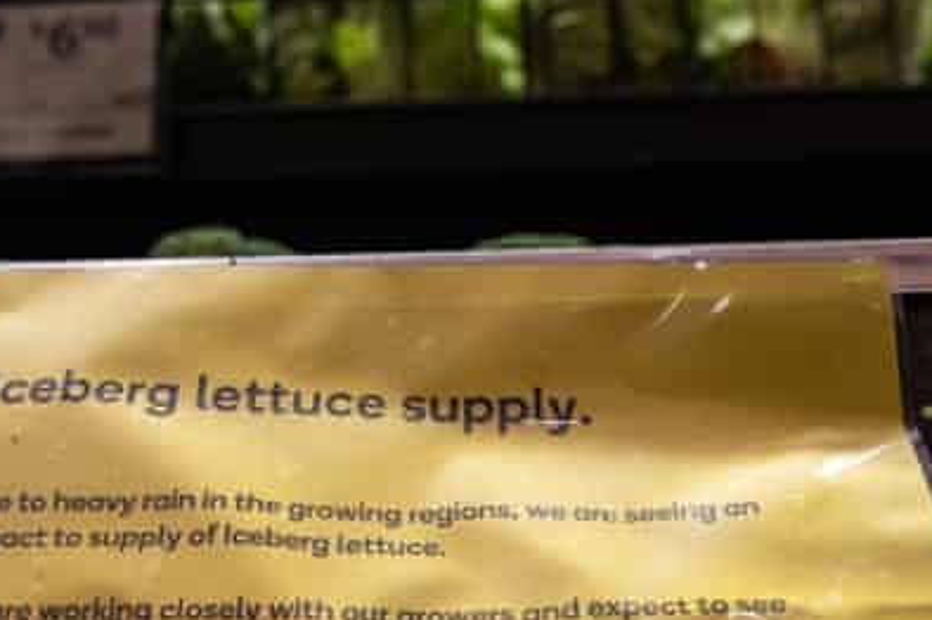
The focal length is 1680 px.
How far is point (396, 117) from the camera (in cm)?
114.1
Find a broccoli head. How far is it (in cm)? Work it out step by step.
Pixel: (216, 244)
Endpoints: (152, 244), (294, 252)
Apparent size = √((294 − 152)² + (252 − 244)²) = 142 px
Real size ≈ 8.1 cm
Depth = focal length × real size / apparent size = 1680 × 8.1 / 142 = 95.8 cm
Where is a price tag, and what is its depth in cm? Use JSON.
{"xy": [50, 76], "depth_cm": 105.8}
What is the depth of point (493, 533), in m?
0.676
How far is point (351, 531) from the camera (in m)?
0.676
